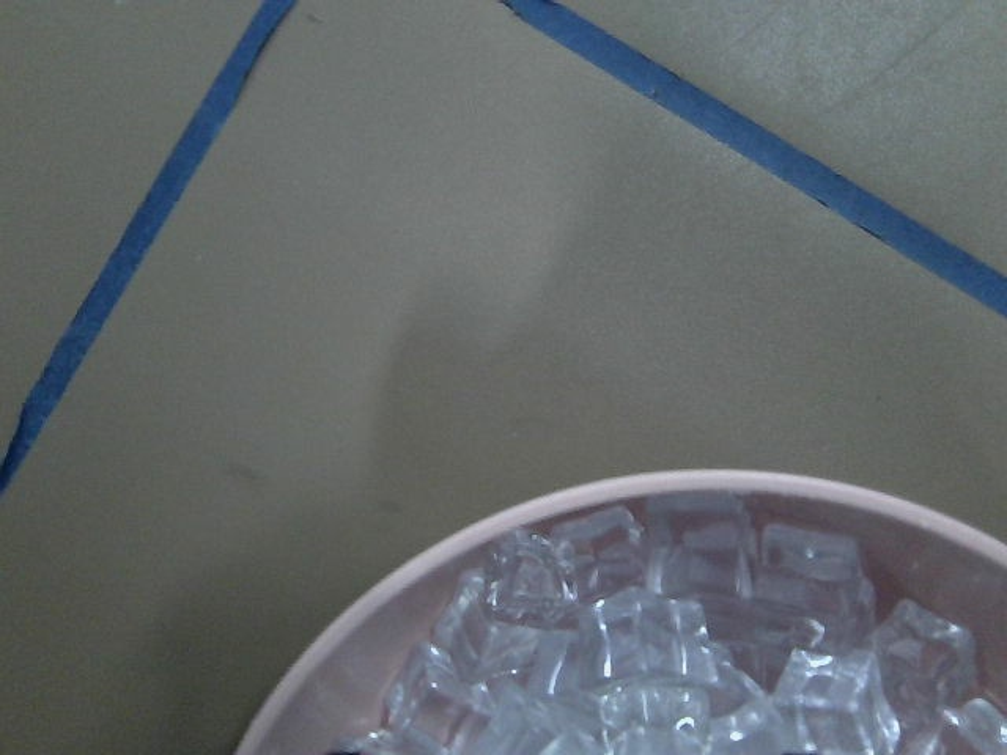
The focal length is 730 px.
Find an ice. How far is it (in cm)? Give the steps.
Position in the image: (829, 696)
Edge pixels: (774, 702), (886, 702)
Span in the image = 886 - 774 = 112 px
Real span ≈ 2.6 cm
Depth = focal length · real span / span in the image = 730 · 2.6 / 112 = 16.9 cm
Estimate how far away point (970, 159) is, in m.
0.217
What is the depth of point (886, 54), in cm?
21.7
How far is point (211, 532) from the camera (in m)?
0.235
